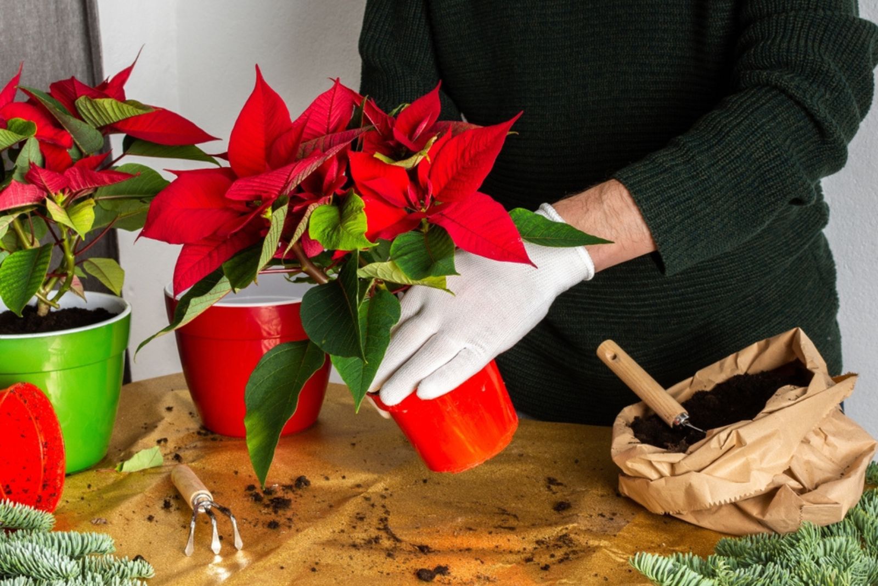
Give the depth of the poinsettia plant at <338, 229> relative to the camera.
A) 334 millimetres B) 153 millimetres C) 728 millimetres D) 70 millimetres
C

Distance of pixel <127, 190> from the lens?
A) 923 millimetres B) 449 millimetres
A

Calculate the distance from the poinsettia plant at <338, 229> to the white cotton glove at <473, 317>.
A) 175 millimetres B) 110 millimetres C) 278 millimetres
A

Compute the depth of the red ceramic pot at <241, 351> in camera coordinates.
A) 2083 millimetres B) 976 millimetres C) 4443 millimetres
B

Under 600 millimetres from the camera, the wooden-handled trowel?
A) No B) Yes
A

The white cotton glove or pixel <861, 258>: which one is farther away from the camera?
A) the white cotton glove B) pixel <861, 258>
B

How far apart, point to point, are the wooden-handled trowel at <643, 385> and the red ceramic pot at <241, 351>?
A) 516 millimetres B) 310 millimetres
B

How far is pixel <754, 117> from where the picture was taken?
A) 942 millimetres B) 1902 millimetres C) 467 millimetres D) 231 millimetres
A

